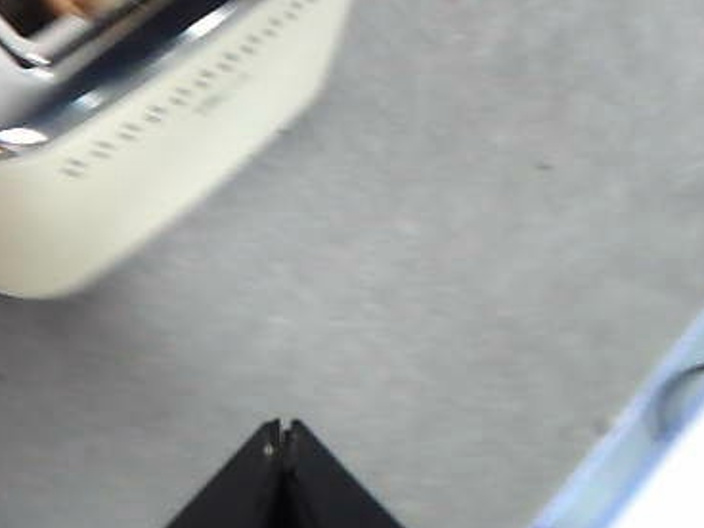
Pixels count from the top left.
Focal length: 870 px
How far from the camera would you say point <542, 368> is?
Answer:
50.4 centimeters, roughly.
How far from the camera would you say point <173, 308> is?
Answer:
46.8 centimeters, roughly.
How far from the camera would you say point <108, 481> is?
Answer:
42.9 centimeters, roughly.
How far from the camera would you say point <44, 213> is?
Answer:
34.8 centimeters, roughly.
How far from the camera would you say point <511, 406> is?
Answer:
49.1 centimeters, roughly.
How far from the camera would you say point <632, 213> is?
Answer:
55.4 centimeters, roughly.
